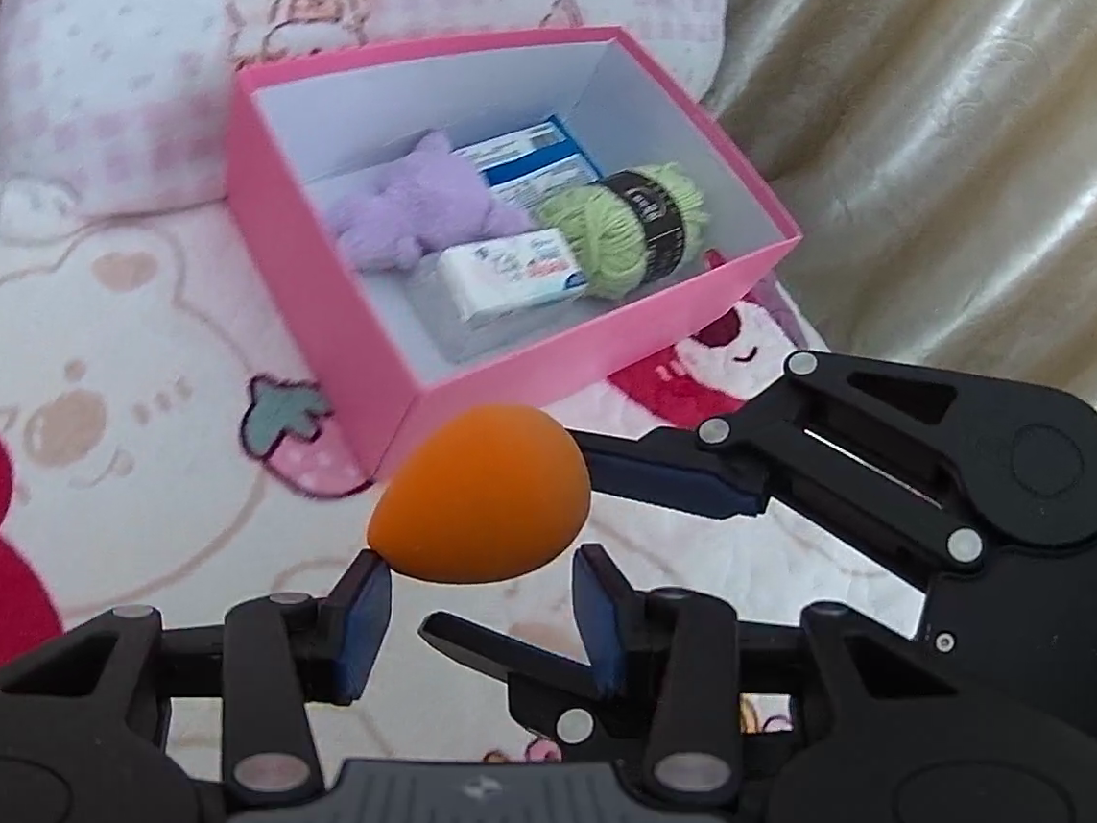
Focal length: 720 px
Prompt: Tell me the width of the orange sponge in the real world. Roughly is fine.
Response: 2 inches

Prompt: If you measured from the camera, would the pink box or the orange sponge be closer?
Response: The orange sponge

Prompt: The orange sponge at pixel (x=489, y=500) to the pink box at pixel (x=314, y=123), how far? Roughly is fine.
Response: 13 inches

